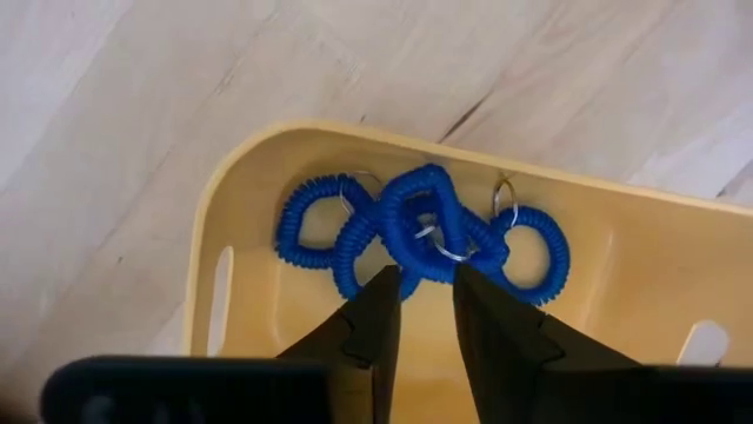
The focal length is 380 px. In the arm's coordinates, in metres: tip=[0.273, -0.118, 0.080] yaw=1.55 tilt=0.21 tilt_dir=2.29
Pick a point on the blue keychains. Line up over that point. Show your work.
Blue keychains: pixel (425, 224)
Spot straight below the gripper: (378, 227)
Gap right in the image ~ 0.024 m
Gap up in the image ~ -0.001 m
Image right, in the arm's axes = (cos(yaw), sin(yaw)) = (cos(1.55), sin(1.55)) = (0.021, 1.000)
Image up, in the arm's axes = (-sin(yaw), cos(yaw)) = (-1.000, 0.021)
Move = gap right * image right + gap up * image up = 0.024 * (0.021, 1.000) + (-0.001) * (-1.000, 0.021) = (0.002, 0.024) m
New position = tip + move = (0.273, -0.118) + (0.002, 0.024) = (0.275, -0.094) m
Length of the move = sqrt(0.002**2 + 0.024**2) = 0.024 m
Already lined up (within 0.02 m)? 0.024 >= 0.02, so no
